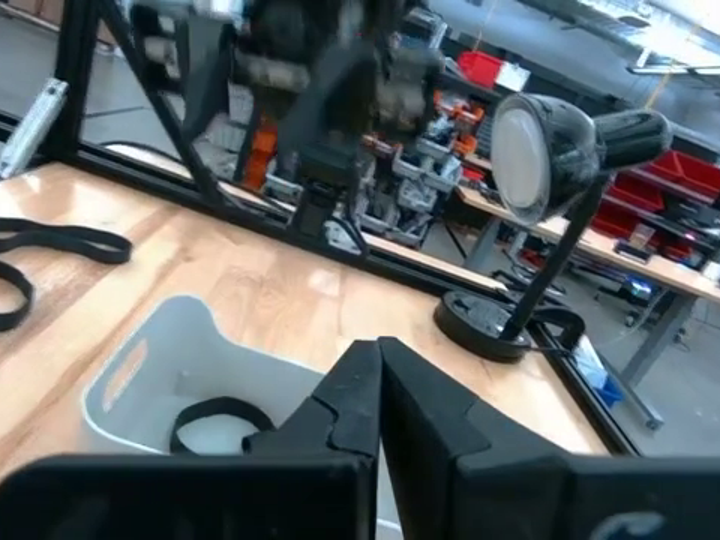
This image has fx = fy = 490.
Looking at this photo, would you say pixel (x=411, y=419) is nearer to the camera than pixel (x=471, y=78)? Answer: Yes.
How far from the camera would you say pixel (x=602, y=90) is? Answer: 4.6 m.
For pixel (x=702, y=111) and pixel (x=698, y=203), how much farther from the camera is the first? Answer: 1.0 m.
Report the point-to-point distance between pixel (x=698, y=203) and pixel (x=543, y=341). Answer: 3.8 m.
Which is nearer in depth, pixel (x=543, y=341) or pixel (x=507, y=371)? Answer: Pixel (x=507, y=371).
What's the spatial distance between pixel (x=602, y=90) and pixel (x=411, y=419)? Answer: 5.3 m.
